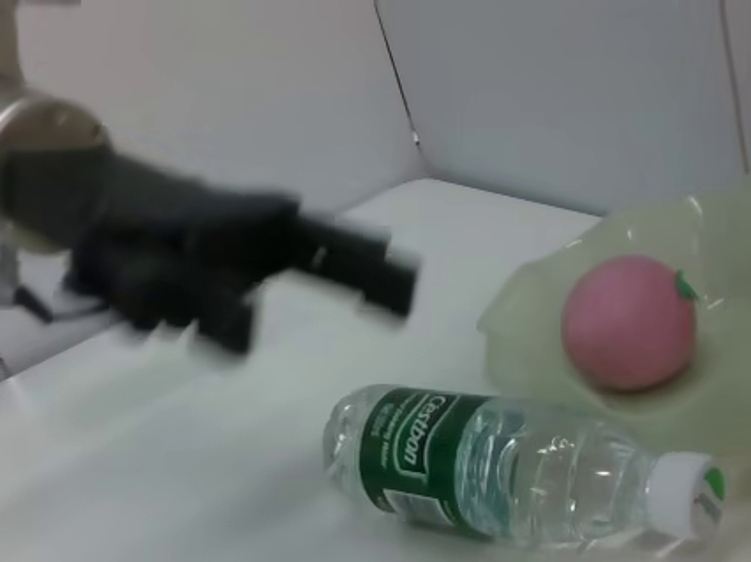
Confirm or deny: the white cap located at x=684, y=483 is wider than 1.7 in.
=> no
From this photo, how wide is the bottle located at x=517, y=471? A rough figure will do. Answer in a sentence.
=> A grasp on the bottle located at x=517, y=471 requires a jaw opening of about 2 in.
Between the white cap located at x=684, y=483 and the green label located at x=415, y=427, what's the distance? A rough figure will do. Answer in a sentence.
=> The actual distance between the white cap located at x=684, y=483 and the green label located at x=415, y=427 is close to 5 in.
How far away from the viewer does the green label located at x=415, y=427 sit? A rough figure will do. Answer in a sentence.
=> The distance from the camera to the green label located at x=415, y=427 is 18 in.
